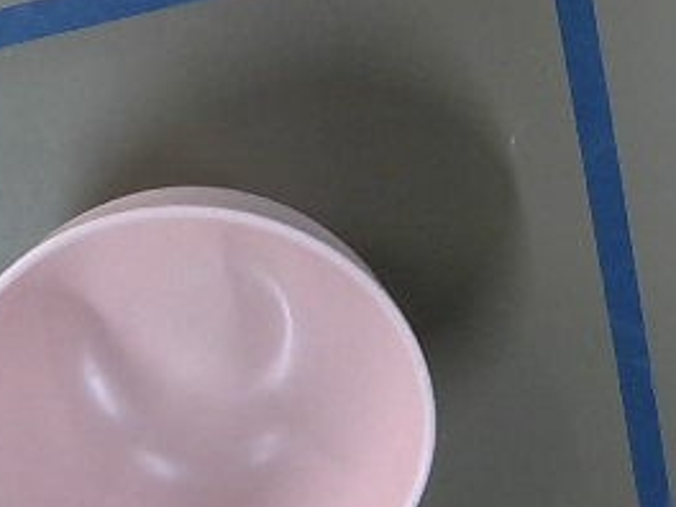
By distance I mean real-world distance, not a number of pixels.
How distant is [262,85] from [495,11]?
0.064m

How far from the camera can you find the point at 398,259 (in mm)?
335

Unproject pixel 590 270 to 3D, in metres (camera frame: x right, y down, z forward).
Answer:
(0.071, 0.005, 0.339)

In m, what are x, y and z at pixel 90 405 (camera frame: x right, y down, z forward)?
(-0.069, 0.042, 0.336)

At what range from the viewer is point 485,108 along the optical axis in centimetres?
31.7

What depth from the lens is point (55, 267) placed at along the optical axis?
12.47 inches

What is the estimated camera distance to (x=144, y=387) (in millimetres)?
342

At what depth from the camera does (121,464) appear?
0.339 m

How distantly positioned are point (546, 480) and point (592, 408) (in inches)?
1.08

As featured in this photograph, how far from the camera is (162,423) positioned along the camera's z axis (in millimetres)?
345

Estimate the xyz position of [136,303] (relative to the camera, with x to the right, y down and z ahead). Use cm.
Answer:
(-5.6, 1.4, 33.2)

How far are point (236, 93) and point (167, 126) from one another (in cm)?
2.1

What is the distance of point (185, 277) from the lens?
32.9cm

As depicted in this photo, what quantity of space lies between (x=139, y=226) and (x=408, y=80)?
0.082m

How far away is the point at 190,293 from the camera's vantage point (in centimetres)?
33.1

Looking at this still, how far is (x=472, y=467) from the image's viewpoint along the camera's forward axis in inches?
14.35

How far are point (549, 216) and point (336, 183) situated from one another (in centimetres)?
6.0
